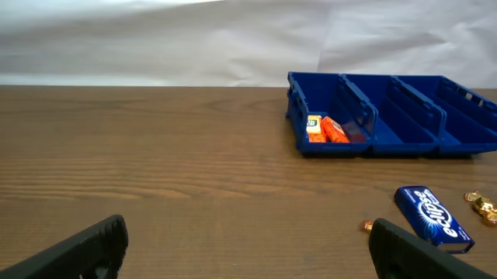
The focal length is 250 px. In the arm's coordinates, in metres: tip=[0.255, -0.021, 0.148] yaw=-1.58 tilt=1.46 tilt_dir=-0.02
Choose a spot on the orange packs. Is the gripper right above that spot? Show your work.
Orange packs: at (324, 129)
Where the gripper would land: below the image
Gap right in the image ~ 0.118 m
Gap up in the image ~ 0.293 m
Image right, in the arm's axes = (cos(yaw), sin(yaw)) = (cos(-1.58), sin(-1.58)) = (-0.009, -1.000)
Image up, in the arm's axes = (-sin(yaw), cos(yaw)) = (1.000, -0.009)
Move = gap right * image right + gap up * image up = 0.118 * (-0.009, -1.000) + 0.293 * (1.000, -0.009) = (0.292, -0.121) m
Target = tip + move = (0.255, -0.021) + (0.292, -0.121) = (0.547, -0.142) m
Length of the move = sqrt(0.292**2 + (-0.121)**2) = 0.316 m
Lined up (within 0.02 m)? 0.316 >= 0.02, so no
